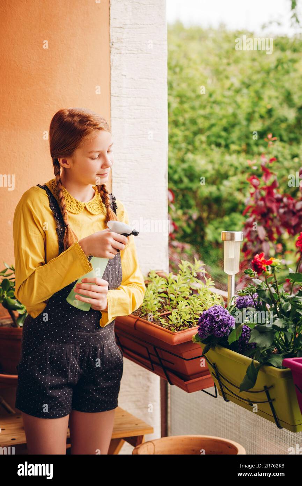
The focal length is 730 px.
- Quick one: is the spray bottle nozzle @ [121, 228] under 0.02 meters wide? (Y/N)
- N
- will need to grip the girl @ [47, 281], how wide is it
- 0.41 meters
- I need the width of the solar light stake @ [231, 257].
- 0.05 meters
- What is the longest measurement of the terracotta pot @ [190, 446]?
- 0.37 meters
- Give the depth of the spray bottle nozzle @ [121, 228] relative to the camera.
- 2.23 meters
